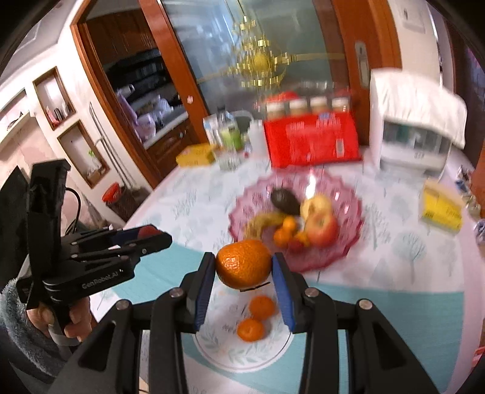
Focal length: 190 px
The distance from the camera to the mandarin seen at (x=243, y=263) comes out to 109 mm.
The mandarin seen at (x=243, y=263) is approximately 36 mm in width.
